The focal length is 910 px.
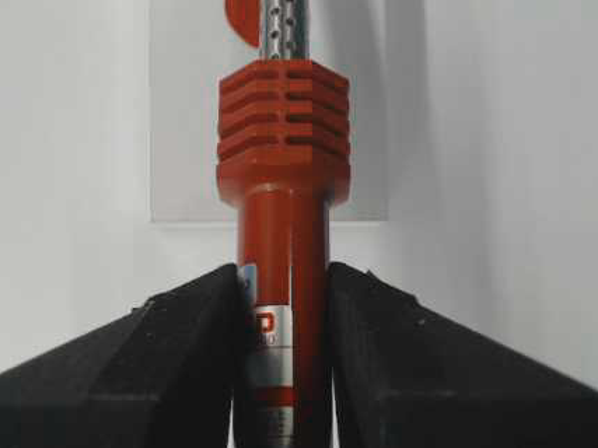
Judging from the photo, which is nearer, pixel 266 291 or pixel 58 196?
pixel 266 291

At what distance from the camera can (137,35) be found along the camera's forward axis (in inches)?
9.37

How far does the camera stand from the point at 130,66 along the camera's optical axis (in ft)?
0.78

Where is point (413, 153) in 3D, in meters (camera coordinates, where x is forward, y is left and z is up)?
(0.243, -0.030, 0.019)

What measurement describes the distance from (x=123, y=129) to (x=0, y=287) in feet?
0.17

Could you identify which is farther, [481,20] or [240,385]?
[481,20]

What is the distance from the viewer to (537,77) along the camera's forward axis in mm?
247

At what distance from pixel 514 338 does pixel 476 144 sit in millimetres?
52

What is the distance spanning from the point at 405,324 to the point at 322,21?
127mm

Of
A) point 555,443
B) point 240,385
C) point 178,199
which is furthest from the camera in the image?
point 178,199

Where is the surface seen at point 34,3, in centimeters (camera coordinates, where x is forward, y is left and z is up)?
(24.2, 7.0, 5.8)

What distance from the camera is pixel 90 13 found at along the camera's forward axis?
0.24m

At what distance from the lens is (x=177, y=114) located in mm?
216

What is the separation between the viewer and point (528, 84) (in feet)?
0.81

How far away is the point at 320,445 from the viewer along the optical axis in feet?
0.47

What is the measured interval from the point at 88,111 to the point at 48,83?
0.01 metres

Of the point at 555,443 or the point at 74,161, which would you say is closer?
the point at 555,443

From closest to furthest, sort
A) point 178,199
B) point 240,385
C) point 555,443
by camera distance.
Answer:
point 555,443 < point 240,385 < point 178,199

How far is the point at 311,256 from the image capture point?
0.15 metres

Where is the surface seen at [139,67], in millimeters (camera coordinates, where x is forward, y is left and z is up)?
(236, 41, 40)

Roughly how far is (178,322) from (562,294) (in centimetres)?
15.2

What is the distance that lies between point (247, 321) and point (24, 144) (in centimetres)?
11.2

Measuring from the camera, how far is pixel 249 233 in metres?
0.16
